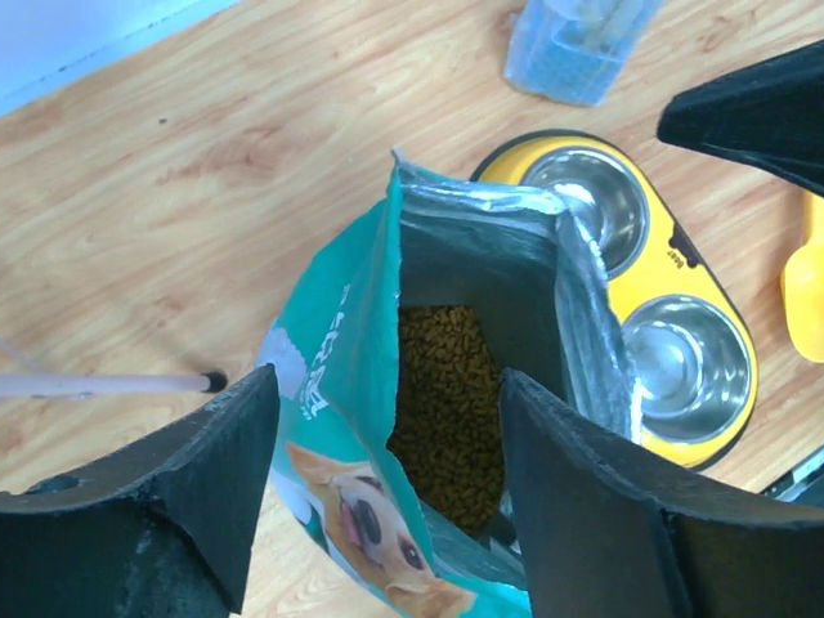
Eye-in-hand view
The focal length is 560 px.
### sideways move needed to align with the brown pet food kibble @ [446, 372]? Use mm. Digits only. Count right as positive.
30

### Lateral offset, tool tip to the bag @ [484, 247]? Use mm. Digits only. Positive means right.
35

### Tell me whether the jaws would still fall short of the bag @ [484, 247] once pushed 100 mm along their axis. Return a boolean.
False

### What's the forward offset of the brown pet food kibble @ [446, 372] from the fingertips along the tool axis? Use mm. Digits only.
91

